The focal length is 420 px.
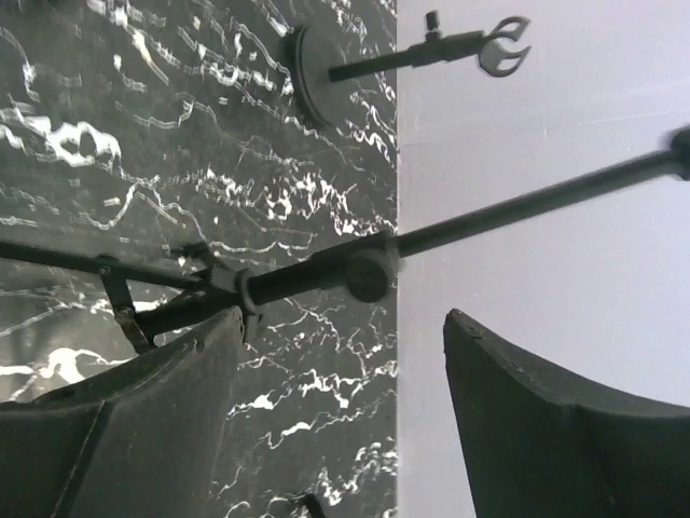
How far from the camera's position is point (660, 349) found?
1.786ft

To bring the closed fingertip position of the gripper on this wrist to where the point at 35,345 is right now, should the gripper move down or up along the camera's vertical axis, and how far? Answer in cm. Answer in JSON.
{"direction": "down", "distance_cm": 2.4}

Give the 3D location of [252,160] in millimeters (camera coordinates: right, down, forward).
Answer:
(-84, -94, 385)

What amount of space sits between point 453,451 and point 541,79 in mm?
586

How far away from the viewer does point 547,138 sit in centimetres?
63.1

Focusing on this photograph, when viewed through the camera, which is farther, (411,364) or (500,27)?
(411,364)

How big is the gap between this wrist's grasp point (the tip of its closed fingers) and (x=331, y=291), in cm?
35.6

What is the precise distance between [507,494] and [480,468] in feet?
0.059

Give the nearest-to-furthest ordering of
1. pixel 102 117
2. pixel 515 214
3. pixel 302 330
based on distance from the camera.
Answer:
1. pixel 515 214
2. pixel 102 117
3. pixel 302 330

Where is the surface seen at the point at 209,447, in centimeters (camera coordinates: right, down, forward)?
(-3.7, 5.0, 11.5)

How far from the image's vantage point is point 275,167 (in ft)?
1.360

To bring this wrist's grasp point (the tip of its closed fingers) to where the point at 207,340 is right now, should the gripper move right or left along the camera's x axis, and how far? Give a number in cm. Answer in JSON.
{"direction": "left", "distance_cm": 3.5}

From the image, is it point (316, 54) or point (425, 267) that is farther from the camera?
point (425, 267)

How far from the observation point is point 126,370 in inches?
3.55

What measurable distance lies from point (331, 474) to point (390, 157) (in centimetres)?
47.9

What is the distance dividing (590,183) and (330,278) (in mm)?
109

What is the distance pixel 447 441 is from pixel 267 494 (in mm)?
355

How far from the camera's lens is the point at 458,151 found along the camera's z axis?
68.8 centimetres

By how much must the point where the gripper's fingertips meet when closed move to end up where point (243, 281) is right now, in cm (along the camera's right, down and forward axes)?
(-4.6, -1.1, 4.9)

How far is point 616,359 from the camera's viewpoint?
1.852ft

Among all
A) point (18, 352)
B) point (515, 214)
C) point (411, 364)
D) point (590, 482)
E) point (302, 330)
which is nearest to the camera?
point (590, 482)

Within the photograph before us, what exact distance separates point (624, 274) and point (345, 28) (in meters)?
0.505

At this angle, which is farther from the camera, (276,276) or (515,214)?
(276,276)

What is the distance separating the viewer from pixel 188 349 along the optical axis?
104 millimetres

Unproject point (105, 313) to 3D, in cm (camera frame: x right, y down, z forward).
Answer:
(-14.6, 3.1, 25.5)

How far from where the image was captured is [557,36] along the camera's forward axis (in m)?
0.637

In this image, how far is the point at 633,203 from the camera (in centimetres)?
57.4
